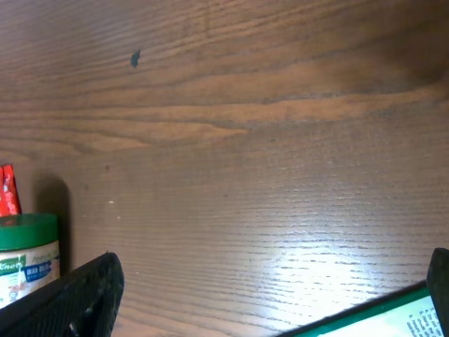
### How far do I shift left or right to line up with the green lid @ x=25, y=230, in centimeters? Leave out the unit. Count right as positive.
-24.0

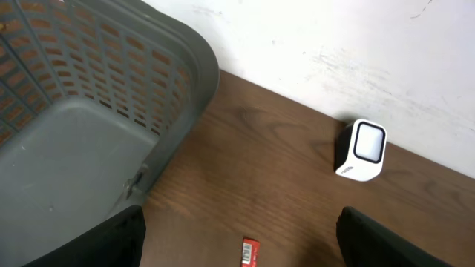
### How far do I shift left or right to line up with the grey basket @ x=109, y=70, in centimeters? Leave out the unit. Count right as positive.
-20.3

